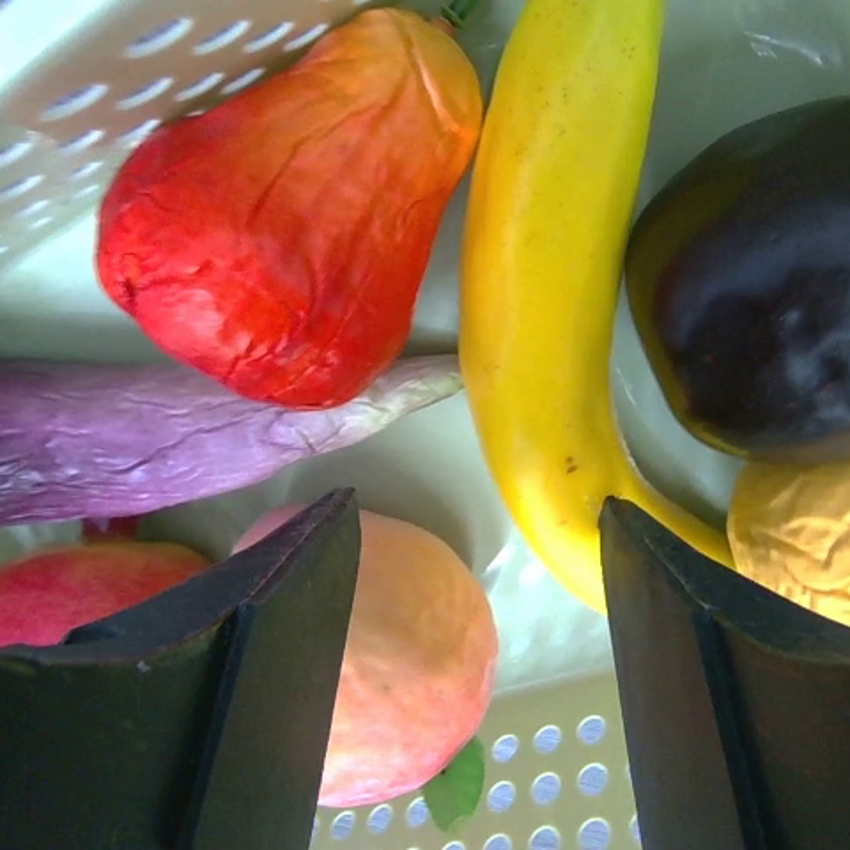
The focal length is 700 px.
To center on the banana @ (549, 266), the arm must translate right.
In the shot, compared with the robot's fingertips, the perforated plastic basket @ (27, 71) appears higher.
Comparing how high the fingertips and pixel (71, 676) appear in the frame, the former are higher.
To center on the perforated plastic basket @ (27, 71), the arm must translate left.
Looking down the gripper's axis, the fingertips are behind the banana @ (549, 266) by 1.6 centimetres.
